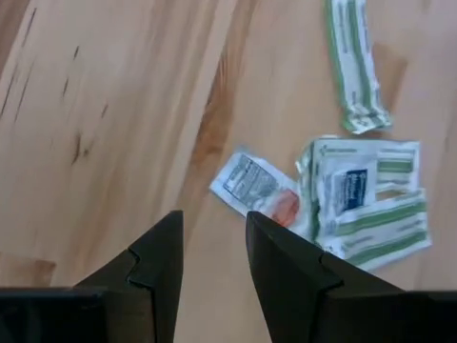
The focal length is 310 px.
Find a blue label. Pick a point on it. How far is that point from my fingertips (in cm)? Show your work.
Where the fingertips would meet: pixel (215, 228), depth ≈ 11.0 cm
Blue label: pixel (354, 185), depth ≈ 18.2 cm
Ahead = object depth − fingertip depth = 18.2 − 11.0 = 7.2 cm
Right of the fingertips ≈ 9.0 cm
Down from the fingertips ≈ -1.2 cm
Distance = √(ahead² + right² + down²) = √(7.2² + 9.0² + (-1.2)²) = 11.6 cm
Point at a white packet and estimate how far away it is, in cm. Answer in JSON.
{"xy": [382, 233], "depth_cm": 19.7}
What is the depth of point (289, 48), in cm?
17.2
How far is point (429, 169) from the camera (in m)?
0.21
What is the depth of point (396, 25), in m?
0.20
